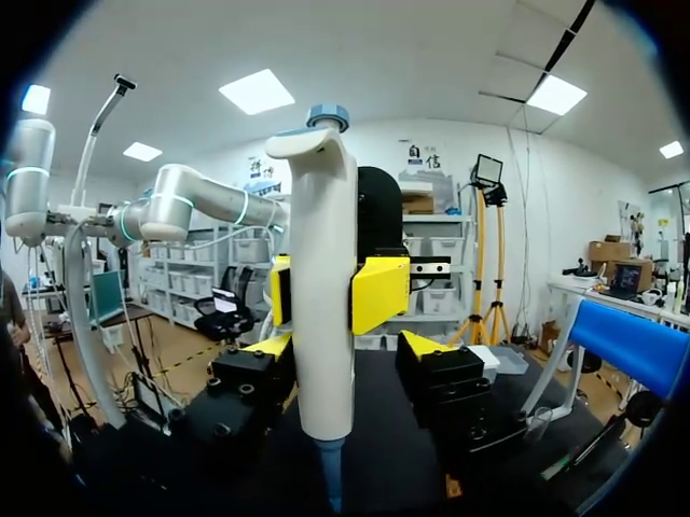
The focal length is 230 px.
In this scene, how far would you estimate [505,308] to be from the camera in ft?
6.706

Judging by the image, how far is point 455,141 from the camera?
2190 millimetres

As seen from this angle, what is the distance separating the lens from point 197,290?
2.291 meters

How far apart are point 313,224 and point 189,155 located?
4.153m

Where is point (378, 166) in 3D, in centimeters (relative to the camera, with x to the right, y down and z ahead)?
(32.3, -93.3, 236.8)

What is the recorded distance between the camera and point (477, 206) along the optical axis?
5.360 feet

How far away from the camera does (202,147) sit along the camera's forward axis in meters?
2.686

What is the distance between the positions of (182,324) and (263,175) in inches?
95.67

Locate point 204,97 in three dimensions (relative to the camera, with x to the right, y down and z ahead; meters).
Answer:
(-1.495, -1.585, 1.577)

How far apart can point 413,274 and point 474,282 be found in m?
1.772

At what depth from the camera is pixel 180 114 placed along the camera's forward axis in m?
1.747

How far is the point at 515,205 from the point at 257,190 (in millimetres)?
3140

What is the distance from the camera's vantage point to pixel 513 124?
193.1 centimetres

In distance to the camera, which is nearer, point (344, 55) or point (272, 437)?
point (272, 437)

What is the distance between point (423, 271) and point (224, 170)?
3469 millimetres

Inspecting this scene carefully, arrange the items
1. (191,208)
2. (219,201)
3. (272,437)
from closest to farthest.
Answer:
1. (272,437)
2. (191,208)
3. (219,201)

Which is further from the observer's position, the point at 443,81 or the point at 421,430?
the point at 443,81

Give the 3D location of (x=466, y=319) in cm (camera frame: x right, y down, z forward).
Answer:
(99.8, 58.3, 170.4)

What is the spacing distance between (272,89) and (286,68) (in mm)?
328

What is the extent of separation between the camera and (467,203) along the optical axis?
2.128m

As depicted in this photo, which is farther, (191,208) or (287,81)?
(287,81)

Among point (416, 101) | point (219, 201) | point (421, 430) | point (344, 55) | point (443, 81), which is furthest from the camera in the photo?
point (416, 101)

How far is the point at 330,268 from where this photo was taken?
79mm
